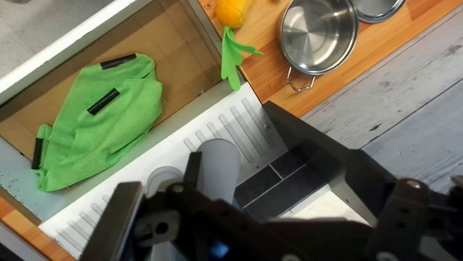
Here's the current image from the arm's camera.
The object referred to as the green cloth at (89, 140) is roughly 23.2 centimetres long.
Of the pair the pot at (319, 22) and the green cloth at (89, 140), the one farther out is the green cloth.
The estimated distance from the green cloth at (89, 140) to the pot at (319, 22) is 34.2 centimetres.
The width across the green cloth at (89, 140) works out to 11.1 centimetres.
